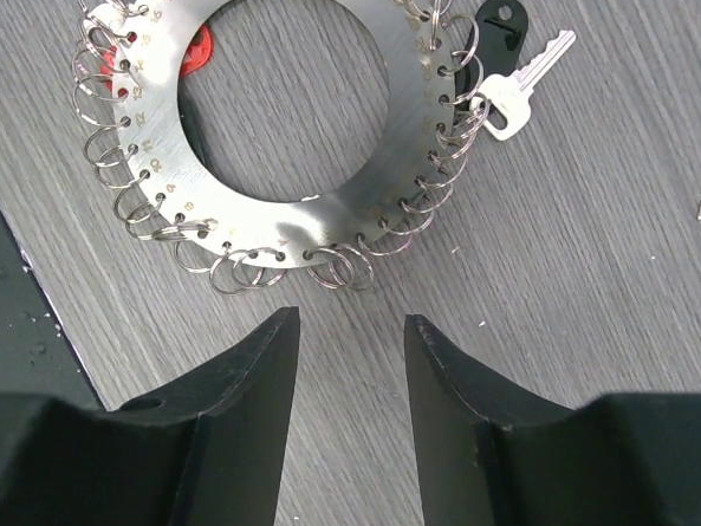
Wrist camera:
Measured from the camera, the spot at (71, 83) is 0.196 m away.
The spot at (590, 166) sits 0.191 m from the camera.
Along the camera's viewing axis, the spot at (166, 229) is 0.196 m out.
In this image, the depth of the spot at (484, 117) is roughly 0.182 m.
